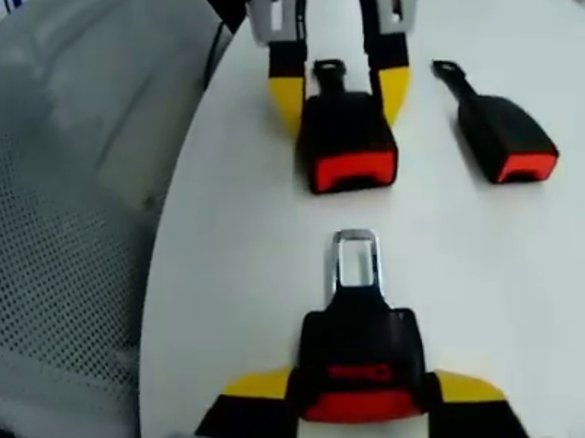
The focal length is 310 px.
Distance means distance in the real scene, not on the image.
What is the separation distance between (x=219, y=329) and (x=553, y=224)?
0.670ft

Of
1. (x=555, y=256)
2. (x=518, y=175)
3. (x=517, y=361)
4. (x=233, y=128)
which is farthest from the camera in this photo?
(x=233, y=128)

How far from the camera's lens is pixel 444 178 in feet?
0.560

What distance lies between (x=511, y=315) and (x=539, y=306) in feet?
0.064

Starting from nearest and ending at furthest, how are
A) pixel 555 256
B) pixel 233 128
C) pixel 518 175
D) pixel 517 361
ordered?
pixel 517 361
pixel 555 256
pixel 518 175
pixel 233 128

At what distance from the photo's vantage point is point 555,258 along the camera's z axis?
5.07 inches

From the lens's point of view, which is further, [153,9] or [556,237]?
[153,9]

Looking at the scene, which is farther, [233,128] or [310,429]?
[233,128]

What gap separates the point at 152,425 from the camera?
4.68 inches

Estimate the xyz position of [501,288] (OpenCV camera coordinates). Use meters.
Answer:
(0.105, 0.035, 0.128)

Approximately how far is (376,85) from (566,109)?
219mm

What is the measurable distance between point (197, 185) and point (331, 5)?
358 mm

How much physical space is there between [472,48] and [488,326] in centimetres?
31.1

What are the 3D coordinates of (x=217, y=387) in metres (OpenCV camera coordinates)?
(-0.039, 0.078, 0.127)

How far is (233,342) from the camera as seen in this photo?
0.138 meters

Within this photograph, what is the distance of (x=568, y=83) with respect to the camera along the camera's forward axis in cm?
22.7

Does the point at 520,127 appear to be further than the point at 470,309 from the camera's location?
Yes

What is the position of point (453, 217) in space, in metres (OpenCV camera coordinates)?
(0.089, -0.002, 0.155)

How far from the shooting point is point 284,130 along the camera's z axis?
214mm

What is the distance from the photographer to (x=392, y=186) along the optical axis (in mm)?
173

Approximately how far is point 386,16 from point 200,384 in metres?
0.217

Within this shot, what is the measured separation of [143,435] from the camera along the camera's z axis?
0.116 meters

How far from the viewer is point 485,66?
24.5 centimetres
